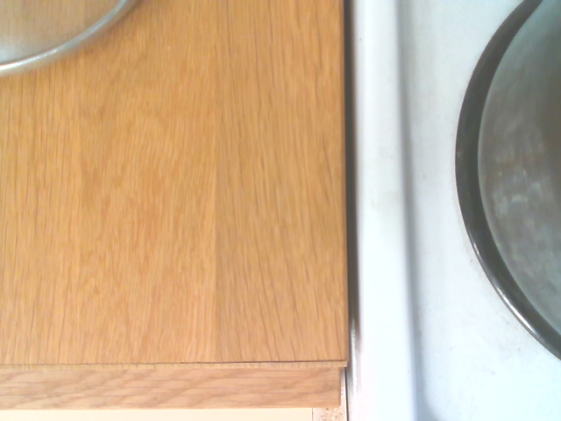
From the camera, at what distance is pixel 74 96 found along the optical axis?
21.5 centimetres

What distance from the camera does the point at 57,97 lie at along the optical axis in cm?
21.5

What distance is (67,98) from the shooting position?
0.215 metres

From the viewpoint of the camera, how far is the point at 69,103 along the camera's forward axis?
0.215 metres

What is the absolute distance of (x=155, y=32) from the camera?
0.216 meters

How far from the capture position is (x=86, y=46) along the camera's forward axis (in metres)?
0.216

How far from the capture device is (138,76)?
0.705 feet

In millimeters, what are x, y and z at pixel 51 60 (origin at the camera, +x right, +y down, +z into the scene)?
(-93, -58, 216)

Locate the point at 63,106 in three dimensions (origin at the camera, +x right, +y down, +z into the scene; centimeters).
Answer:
(-8.7, -4.0, 21.5)

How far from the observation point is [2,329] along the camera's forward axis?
0.680 ft

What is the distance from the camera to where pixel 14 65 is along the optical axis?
0.705ft

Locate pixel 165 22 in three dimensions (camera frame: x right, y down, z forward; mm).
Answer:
(-47, -74, 216)
